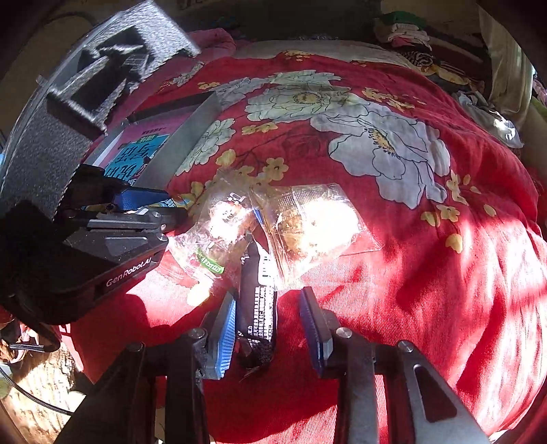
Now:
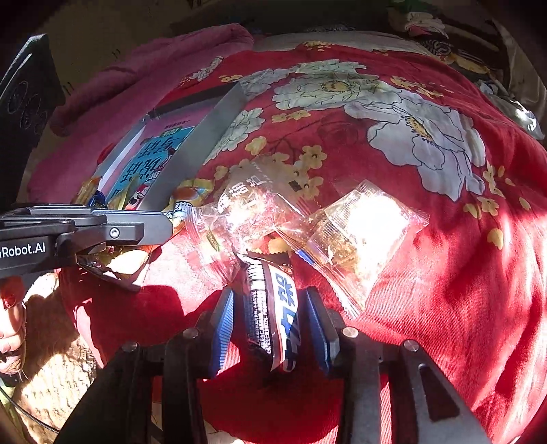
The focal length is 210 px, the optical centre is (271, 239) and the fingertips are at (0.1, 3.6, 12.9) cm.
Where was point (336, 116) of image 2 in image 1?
[302, 129]
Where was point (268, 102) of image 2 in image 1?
[241, 112]
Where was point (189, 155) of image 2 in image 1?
[164, 164]
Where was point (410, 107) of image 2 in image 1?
[375, 119]
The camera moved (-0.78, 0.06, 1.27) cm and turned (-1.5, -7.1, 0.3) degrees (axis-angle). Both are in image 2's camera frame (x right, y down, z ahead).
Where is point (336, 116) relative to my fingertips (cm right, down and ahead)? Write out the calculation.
Match in image 1: (302, 129)
Lens distortion: too large to triangulate
Depth by eye ≈ 15.7 cm
Right of the camera ≈ 5.8 cm
Down from the camera ≈ -10.8 cm
Offset = (right, down, depth) - fingertips = (5.8, -10.8, 15.7) - (0.1, 3.6, 12.9) = (5.7, -14.4, 2.8) cm
Is that point where the fingertips would close? no
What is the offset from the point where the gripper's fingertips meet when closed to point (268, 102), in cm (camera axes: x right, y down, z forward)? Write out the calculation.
Match in image 1: (241, 112)
Lens distortion: too large to triangulate
Depth by eye ≈ 23.0 cm
Right of the camera ≈ -0.3 cm
Down from the camera ≈ -17.7 cm
Offset = (right, down, depth) - fingertips = (-0.3, -17.7, 23.0) - (0.1, 3.6, 12.9) = (-0.4, -21.3, 10.1) cm
Is that point where the fingertips would close? no
